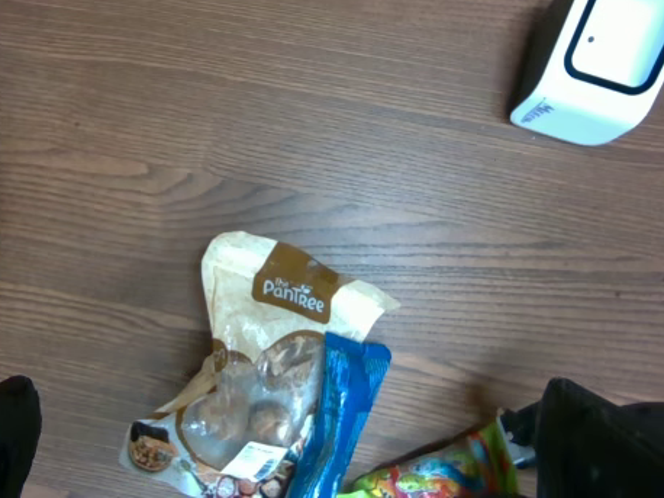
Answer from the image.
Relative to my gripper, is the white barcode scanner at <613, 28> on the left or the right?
right

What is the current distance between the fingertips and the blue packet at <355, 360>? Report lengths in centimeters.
29.6

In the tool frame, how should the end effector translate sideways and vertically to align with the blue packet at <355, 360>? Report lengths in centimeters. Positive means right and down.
(6.0, 18.2)

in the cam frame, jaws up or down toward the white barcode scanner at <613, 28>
up

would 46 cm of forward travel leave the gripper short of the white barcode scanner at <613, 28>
no

